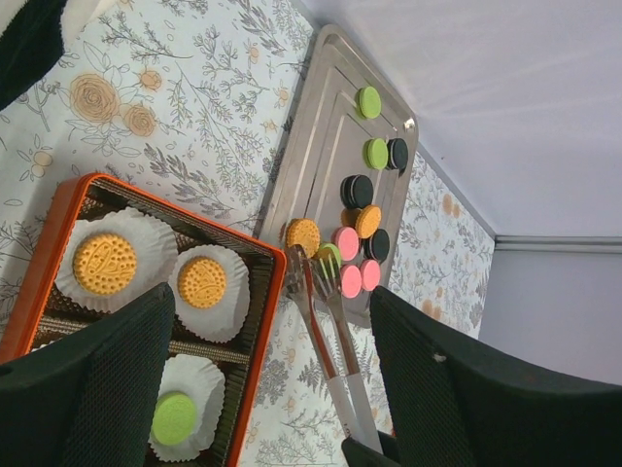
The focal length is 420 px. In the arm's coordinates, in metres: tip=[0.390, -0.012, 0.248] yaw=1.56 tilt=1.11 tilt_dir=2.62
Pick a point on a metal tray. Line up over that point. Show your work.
Metal tray: pixel (329, 135)
Where the gripper would land: (64, 268)
Offset right in the image ≈ 0.318 m
Offset up in the image ≈ 0.161 m
Image right, in the arm's axes = (cos(yaw), sin(yaw)) = (cos(1.56), sin(1.56)) = (0.011, 1.000)
Image up, in the arm's axes = (-sin(yaw), cos(yaw)) = (-1.000, 0.011)
Move = offset right × image right + offset up × image up = 0.318 × (0.011, 1.000) + 0.161 × (-1.000, 0.011) = (-0.158, 0.320) m
Target = tip + move = (0.390, -0.012) + (-0.158, 0.320) = (0.232, 0.308) m
Distance to move = √((-0.158)² + 0.320²) = 0.357 m
Lined up before moving (within 0.02 m)? 0.357 ≥ 0.02, so no
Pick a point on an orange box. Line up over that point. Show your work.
Orange box: pixel (198, 233)
Where the gripper would land: (64, 268)
Offset right in the image ≈ 0.109 m
Offset up in the image ≈ 0.029 m
Image right, in the arm's axes = (cos(yaw), sin(yaw)) = (cos(1.56), sin(1.56)) = (0.011, 1.000)
Image up, in the arm's axes = (-sin(yaw), cos(yaw)) = (-1.000, 0.011)
Move = offset right × image right + offset up × image up = 0.109 × (0.011, 1.000) + 0.029 × (-1.000, 0.011) = (-0.028, 0.109) m
Target = tip + move = (0.390, -0.012) + (-0.028, 0.109) = (0.362, 0.097) m
Distance to move = √((-0.028)² + 0.109²) = 0.113 m
Lined up before moving (within 0.02 m)? 0.113 ≥ 0.02, so no
